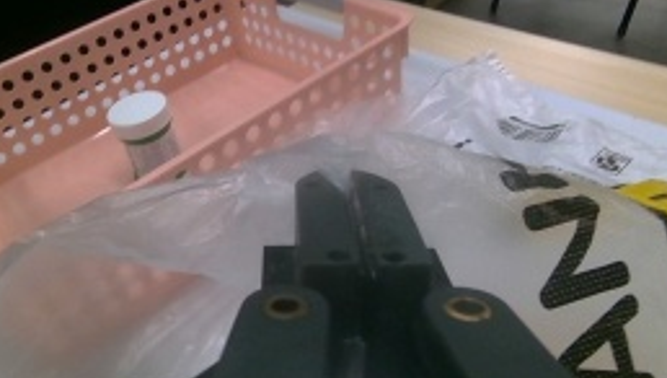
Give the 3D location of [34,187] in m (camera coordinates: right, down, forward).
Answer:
(-0.221, -0.001, 0.398)

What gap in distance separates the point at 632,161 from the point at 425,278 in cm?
28.2

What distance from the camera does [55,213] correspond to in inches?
14.73

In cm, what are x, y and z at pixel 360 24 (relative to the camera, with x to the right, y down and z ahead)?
(1.8, -11.0, 37.7)

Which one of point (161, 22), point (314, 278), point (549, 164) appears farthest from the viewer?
point (161, 22)

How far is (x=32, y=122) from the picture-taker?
1.334ft

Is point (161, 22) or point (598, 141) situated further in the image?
point (161, 22)

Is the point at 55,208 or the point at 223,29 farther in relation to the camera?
the point at 223,29

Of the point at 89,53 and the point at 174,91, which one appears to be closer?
the point at 89,53

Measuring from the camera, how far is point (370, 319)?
8.3 centimetres

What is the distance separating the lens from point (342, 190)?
116 mm

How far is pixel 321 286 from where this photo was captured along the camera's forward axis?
8.2 centimetres

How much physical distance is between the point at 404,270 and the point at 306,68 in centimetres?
38.1

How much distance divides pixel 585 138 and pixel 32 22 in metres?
0.745

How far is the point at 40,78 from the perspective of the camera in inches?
15.52

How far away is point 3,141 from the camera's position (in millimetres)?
393

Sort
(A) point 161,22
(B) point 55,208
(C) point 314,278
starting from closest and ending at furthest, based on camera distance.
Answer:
1. (C) point 314,278
2. (B) point 55,208
3. (A) point 161,22

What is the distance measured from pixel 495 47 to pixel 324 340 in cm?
46.9

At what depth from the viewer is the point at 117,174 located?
40.1 centimetres

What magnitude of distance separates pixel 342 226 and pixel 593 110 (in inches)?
13.92

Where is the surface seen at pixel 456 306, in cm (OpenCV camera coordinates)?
(1.6, 1.5, 7.4)

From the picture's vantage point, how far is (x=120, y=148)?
42.6 cm

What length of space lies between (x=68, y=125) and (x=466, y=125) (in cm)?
29.8
